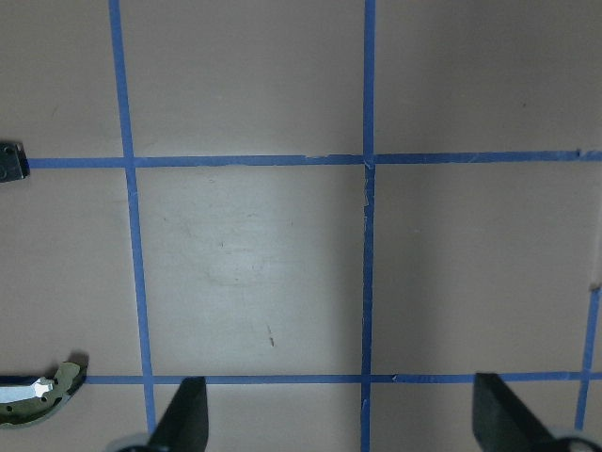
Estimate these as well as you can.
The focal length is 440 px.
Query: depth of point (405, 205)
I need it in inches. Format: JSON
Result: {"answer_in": 17.5}
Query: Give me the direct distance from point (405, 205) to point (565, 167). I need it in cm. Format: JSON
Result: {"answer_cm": 16.3}
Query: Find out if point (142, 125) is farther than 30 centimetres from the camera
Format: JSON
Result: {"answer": true}
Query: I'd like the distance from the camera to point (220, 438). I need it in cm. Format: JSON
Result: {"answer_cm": 49.9}
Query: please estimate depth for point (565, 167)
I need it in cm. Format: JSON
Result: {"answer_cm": 43.5}
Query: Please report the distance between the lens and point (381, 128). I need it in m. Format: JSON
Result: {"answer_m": 0.430}
